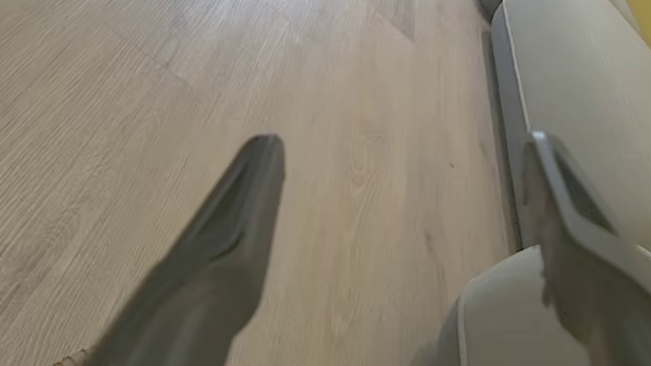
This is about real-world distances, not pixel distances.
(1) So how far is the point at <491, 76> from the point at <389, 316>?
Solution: 94.5 cm.
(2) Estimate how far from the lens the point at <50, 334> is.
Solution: 56.2 cm.
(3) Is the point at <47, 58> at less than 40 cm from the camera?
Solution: No.
